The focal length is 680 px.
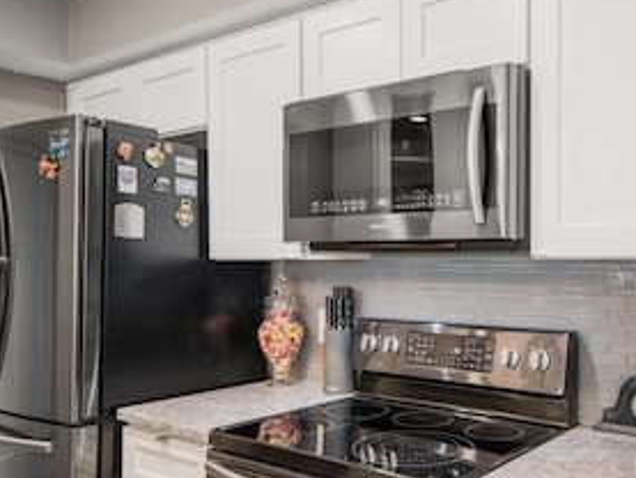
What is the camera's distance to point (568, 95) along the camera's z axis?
1.53m

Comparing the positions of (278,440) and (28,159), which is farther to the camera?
(28,159)

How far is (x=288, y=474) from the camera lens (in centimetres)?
168

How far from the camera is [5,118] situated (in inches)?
124

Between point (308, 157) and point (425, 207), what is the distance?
0.47 m

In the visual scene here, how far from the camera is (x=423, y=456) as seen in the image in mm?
1635

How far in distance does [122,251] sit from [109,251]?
49 millimetres

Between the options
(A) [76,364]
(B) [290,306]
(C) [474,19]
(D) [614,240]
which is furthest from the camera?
(B) [290,306]

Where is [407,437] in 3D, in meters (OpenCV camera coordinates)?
(0.25, 0.53, 1.81)

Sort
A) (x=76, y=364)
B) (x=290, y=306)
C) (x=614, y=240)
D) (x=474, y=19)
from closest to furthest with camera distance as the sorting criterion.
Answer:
1. (x=614, y=240)
2. (x=474, y=19)
3. (x=76, y=364)
4. (x=290, y=306)

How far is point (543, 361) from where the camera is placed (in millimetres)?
1858

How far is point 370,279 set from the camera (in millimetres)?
2420

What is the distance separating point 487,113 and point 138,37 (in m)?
1.56

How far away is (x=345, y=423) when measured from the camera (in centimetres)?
196

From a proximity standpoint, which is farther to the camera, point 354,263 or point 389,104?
point 354,263

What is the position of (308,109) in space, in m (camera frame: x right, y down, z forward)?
(-0.01, -0.38, 2.05)

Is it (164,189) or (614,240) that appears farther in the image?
(164,189)

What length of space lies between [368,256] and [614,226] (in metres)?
0.83

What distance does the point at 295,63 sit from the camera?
2.20 metres

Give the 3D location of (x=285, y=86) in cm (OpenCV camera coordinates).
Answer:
(-9, -49, 222)

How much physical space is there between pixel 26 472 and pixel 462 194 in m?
1.63

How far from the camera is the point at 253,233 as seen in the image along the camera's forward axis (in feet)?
7.70

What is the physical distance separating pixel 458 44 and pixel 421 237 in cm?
52
